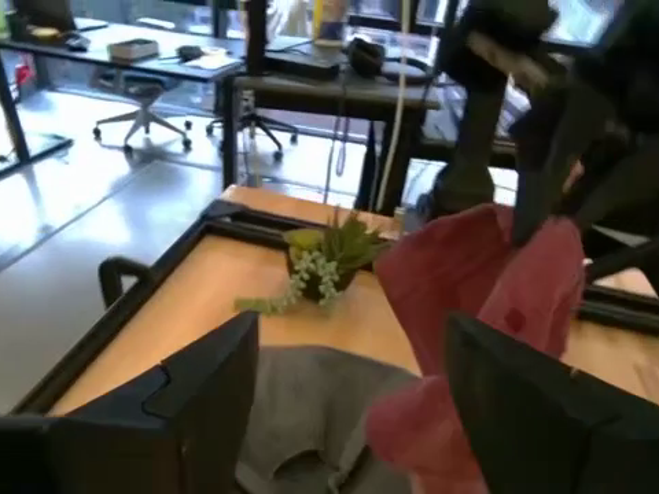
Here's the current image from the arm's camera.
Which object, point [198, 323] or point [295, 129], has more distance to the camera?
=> point [295, 129]
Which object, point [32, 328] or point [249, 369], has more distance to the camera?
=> point [32, 328]
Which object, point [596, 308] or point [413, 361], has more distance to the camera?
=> point [596, 308]
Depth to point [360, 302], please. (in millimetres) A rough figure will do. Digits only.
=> 611
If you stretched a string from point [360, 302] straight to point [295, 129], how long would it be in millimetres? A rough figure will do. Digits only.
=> 3094
